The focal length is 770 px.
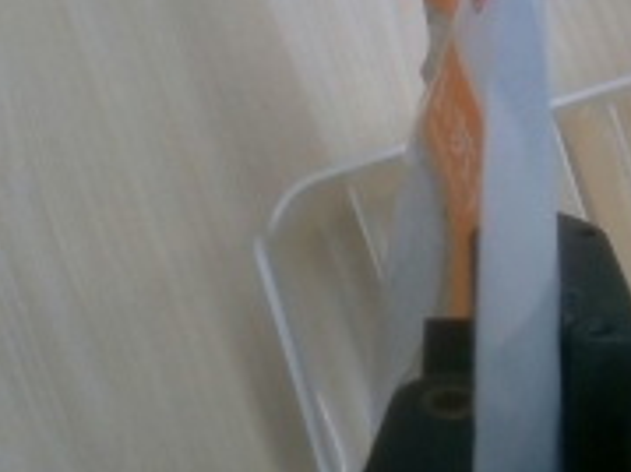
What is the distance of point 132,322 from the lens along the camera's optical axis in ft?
1.11

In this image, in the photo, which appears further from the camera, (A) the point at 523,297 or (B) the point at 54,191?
(B) the point at 54,191

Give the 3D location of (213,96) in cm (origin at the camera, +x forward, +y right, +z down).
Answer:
(34.3, -4.2, -6.0)

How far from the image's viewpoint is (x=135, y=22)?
0.35 m

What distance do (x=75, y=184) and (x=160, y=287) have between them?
0.06 meters

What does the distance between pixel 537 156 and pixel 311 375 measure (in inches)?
10.53

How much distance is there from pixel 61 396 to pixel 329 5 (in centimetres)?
20.0

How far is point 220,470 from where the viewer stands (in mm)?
334

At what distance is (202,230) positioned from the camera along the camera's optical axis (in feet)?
1.12

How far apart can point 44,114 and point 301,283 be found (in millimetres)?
129

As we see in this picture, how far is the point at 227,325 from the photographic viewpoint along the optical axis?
1.106 ft

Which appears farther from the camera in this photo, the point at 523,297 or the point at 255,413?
the point at 255,413

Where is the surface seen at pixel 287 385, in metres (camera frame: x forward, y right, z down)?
(0.334, -0.010, 0.063)

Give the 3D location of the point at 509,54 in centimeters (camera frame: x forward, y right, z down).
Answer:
(7.7, 2.0, -1.9)

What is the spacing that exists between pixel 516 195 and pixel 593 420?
0.02 meters

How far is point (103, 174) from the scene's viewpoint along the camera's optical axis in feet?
1.13

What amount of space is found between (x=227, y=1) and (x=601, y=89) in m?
0.17

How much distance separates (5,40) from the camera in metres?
0.35

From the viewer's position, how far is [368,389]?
0.33 metres

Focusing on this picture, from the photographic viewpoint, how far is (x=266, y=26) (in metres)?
0.34
